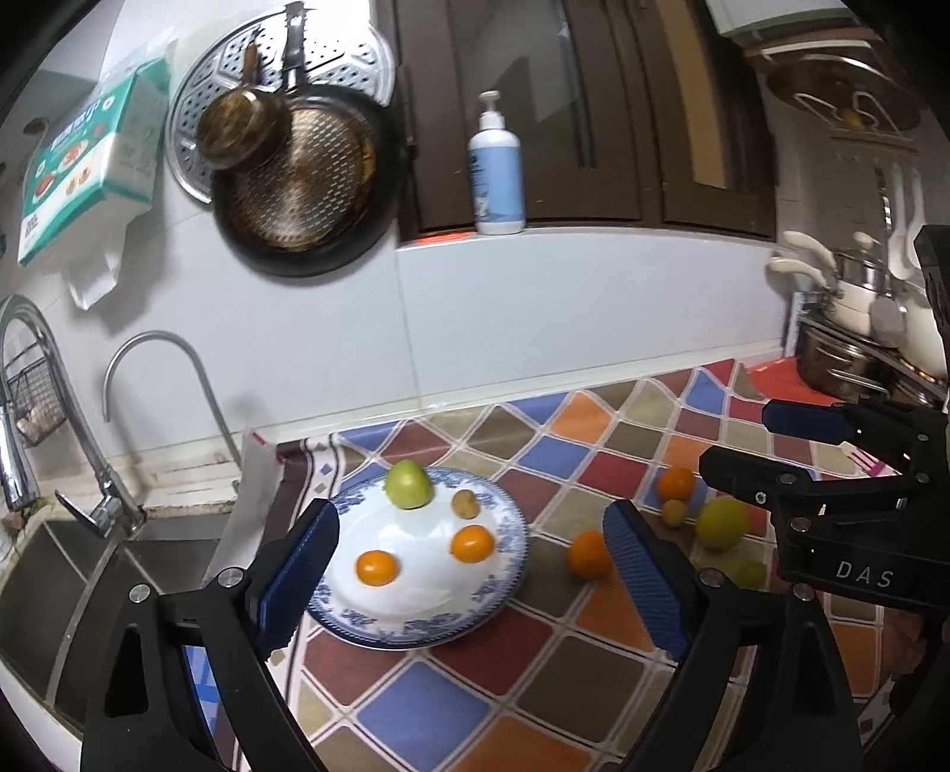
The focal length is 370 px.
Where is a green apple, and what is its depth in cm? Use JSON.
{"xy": [407, 484], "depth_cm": 34.5}
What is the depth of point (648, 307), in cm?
46.3
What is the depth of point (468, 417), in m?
0.452
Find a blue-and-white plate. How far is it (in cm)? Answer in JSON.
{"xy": [511, 570], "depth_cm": 27.1}
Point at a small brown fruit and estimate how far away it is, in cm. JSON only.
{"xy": [465, 503], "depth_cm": 33.7}
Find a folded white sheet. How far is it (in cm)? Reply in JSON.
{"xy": [250, 493], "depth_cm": 34.2}
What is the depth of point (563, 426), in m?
0.462
